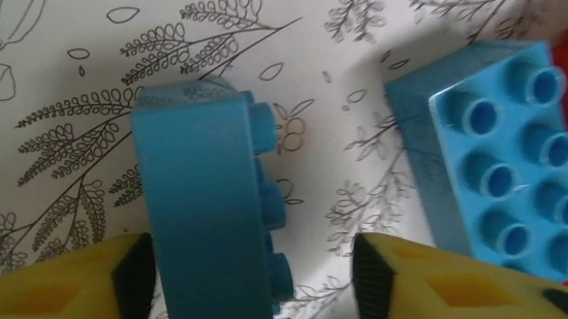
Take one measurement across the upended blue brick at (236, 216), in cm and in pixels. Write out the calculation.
Physical span ≈ 2.4 cm
Edges: (151, 225), (284, 211)
Span in the image = sqrt((284 - 151)^2 + (225 - 211)^2) = 134 px
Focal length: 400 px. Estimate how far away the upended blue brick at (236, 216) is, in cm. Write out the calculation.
Depth = focal length * physical span / span in the image = 400 * 2.4 / 134 = 7.2 cm
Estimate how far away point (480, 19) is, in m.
0.11
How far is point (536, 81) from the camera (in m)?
0.09
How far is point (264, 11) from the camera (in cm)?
9.6
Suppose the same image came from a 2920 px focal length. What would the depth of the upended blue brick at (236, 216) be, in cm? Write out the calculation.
Depth = focal length * physical span / span in the image = 2920 * 2.4 / 134 = 52.3 cm
